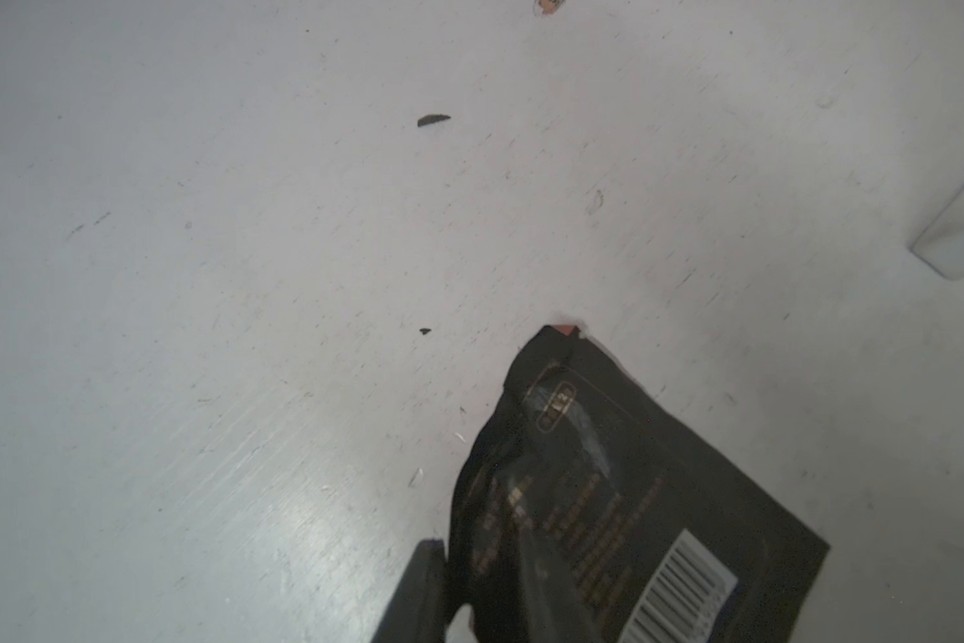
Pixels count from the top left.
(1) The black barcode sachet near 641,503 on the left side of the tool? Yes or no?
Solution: No
